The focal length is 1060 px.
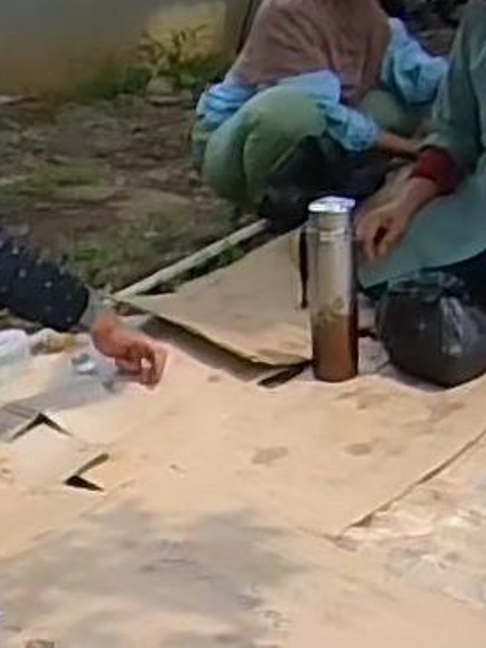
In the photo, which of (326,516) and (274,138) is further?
(274,138)

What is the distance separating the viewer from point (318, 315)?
5.970ft

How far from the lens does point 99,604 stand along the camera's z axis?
118.9cm

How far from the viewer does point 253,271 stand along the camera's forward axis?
2.392m

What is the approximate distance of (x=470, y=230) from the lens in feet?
6.624

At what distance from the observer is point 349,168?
2.875 metres

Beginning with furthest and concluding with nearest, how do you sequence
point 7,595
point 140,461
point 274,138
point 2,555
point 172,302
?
point 274,138
point 172,302
point 140,461
point 2,555
point 7,595

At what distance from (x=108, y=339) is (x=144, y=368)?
0.086 meters

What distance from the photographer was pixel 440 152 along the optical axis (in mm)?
2239

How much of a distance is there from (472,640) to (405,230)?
3.555 ft

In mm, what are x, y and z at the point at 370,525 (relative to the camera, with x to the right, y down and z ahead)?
(166, 261, 1365)

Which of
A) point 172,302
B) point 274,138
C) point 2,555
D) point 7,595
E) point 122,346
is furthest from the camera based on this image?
point 274,138

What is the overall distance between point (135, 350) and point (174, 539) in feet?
1.740

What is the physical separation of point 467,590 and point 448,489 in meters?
0.250

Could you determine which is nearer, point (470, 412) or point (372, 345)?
point (470, 412)

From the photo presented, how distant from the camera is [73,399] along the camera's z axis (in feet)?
5.894

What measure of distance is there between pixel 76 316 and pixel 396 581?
2.328 ft

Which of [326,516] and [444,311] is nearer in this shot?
[326,516]

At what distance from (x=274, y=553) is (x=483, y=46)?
1.223m

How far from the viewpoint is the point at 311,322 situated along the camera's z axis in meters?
1.832

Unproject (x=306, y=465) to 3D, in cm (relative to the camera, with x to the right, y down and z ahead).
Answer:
(9.4, 20.8, 155.6)

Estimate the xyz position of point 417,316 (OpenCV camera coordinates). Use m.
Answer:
(0.292, -0.010, 1.811)

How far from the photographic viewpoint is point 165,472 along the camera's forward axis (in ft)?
4.949
